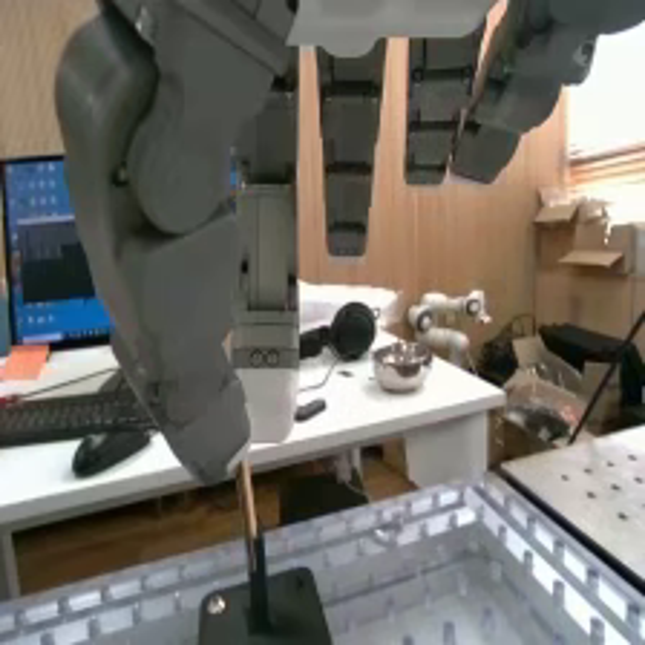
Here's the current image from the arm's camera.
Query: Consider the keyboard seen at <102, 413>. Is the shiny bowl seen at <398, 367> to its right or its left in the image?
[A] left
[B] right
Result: B
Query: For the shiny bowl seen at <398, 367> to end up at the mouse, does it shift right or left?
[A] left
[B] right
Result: A
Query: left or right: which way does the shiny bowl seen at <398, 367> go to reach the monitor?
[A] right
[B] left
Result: B
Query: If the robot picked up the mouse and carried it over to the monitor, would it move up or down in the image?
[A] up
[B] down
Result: A
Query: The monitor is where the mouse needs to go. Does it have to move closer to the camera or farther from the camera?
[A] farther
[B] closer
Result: A
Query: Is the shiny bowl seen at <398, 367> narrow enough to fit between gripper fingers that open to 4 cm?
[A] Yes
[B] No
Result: B
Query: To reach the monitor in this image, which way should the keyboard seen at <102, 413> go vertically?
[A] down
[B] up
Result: B
